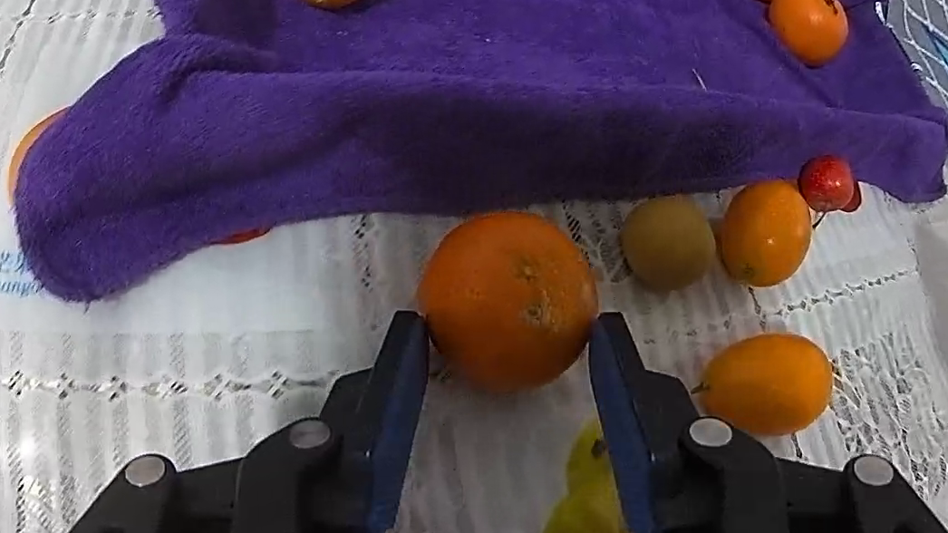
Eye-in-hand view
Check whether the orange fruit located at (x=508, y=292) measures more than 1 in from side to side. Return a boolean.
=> True
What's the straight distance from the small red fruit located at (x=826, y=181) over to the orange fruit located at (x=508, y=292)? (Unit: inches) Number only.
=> 6.1
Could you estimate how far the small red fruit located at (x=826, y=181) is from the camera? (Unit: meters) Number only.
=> 0.198
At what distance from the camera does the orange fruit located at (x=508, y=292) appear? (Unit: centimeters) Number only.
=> 11.1
